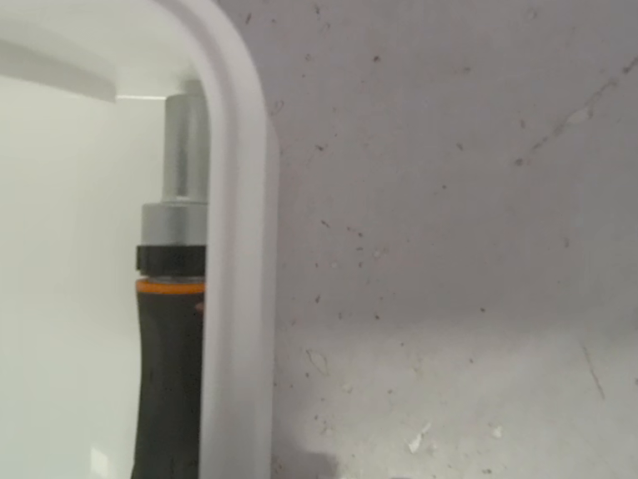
Now find how far the surface at [499, 4] is from the surface at [350, 341]. Measure in inches. No need to be exact. 4
What's the distance from my viewpoint to the surface at [284, 47], in inches? No need to be exact. 6
The surface at [530, 20] — depth, in inches? No need to be exact. 6
From where this photo was taken, how far away is the surface at [499, 4], in inches? No need to be exact. 6
Can you tell how far the surface at [350, 341] is from the camera, in inches? No need to be exact. 6
What is the depth value of the surface at [444, 122], in inches? No need to be exact. 6
Judge whether the surface at [132, 222] lies more than 10 in away from the camera. True or false? false
